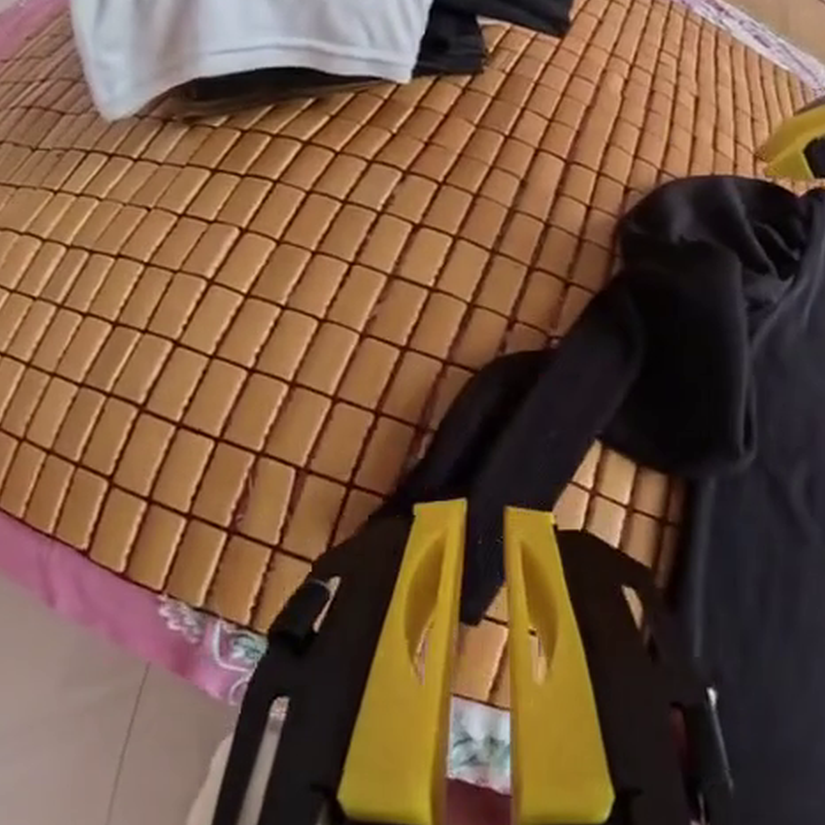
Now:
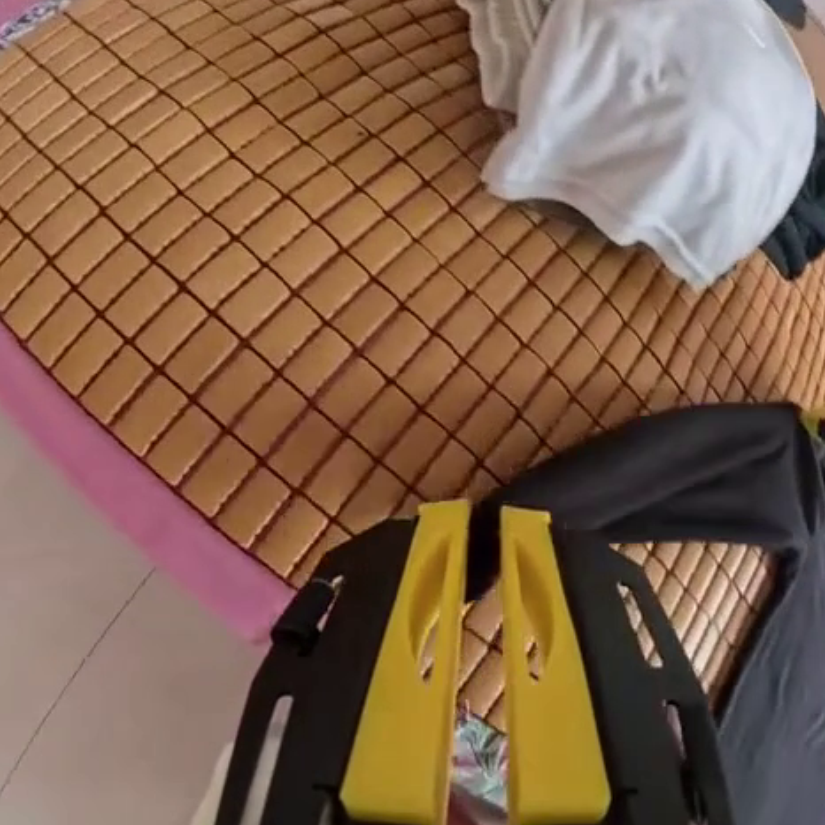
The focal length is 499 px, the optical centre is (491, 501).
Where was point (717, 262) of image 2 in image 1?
[390, 40]
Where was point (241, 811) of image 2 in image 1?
on the gripper
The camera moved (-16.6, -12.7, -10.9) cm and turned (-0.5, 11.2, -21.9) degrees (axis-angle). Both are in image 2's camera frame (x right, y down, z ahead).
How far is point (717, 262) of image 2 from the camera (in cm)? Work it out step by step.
In image 1: (390, 40)
Lens distortion: too large to triangulate
Depth ≈ 32.9 cm
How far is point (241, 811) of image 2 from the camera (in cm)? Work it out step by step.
In image 1: it moves with the camera, so can't triangulate
Depth ≈ 5.7 cm
